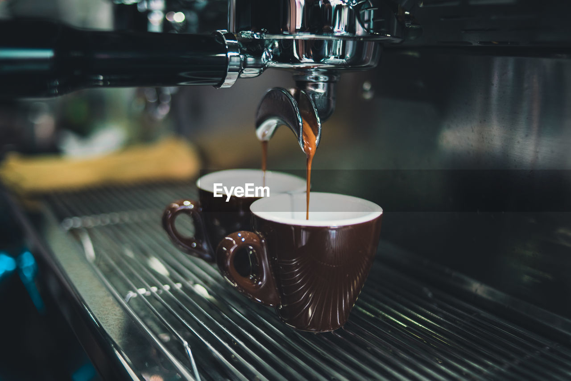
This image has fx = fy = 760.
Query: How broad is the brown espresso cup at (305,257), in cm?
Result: 6.9 cm
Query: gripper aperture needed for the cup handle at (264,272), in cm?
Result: 2.3 cm
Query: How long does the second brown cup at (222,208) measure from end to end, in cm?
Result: 8.1 cm
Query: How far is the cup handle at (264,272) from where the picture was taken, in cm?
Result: 37.7 cm
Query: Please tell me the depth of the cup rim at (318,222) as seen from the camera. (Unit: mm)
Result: 357 mm
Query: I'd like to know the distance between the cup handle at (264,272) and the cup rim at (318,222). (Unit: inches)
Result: 1.6 in
